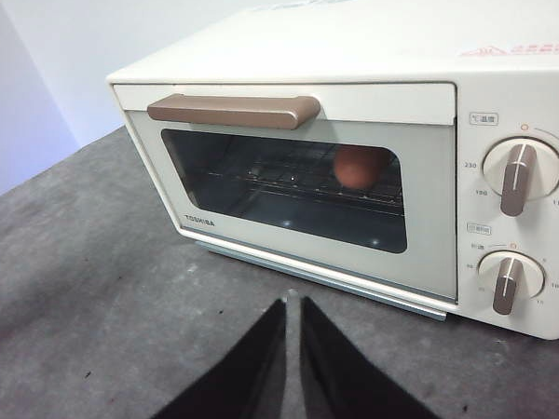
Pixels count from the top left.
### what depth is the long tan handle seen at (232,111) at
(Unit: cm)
26.6 cm

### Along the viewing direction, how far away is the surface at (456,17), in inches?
10.7 in

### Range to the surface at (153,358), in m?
0.367 m

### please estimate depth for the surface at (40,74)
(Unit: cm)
97.2 cm

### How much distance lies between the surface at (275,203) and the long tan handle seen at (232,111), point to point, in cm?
18.1 cm

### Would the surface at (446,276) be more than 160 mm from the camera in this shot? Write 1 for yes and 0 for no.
1

